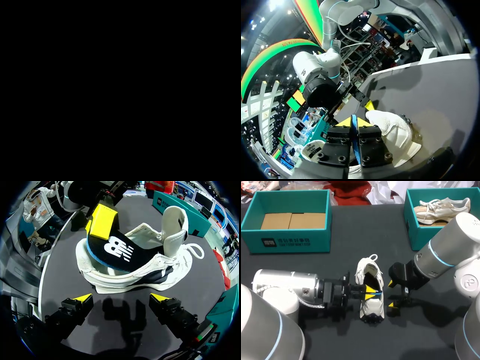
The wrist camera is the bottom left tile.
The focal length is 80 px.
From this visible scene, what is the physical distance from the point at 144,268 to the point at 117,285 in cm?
5.4

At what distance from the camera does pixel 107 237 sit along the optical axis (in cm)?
8.0

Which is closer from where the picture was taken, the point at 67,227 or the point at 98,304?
the point at 98,304

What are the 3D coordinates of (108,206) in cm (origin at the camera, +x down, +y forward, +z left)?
(-7.2, 7.3, 1.6)

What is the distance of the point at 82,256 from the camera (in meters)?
0.093

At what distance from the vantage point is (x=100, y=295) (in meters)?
0.181

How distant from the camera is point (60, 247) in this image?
0.888 ft

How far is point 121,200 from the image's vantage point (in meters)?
0.509

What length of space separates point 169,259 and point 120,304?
14.0cm

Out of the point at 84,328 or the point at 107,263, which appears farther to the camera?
the point at 84,328

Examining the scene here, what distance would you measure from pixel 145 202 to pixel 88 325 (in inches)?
31.70

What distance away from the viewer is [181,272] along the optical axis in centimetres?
14.9

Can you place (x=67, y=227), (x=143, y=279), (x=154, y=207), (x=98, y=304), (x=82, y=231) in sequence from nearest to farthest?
(x=143, y=279) < (x=98, y=304) < (x=82, y=231) < (x=67, y=227) < (x=154, y=207)

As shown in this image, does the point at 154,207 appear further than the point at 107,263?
Yes

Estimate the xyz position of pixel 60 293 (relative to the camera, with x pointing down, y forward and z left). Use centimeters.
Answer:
(8.1, 18.1, 18.7)

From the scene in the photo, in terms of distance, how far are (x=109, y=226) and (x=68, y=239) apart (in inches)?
12.79

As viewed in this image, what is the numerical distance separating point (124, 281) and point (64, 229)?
18.71 inches

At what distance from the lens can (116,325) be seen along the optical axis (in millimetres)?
145

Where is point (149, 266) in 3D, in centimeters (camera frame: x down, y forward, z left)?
(0.0, 9.8, -3.7)

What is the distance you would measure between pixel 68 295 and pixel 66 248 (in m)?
0.192

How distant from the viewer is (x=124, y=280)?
4.44 inches

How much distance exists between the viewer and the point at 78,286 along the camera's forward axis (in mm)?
191

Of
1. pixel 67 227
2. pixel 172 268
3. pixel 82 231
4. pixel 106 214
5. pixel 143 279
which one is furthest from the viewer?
pixel 67 227
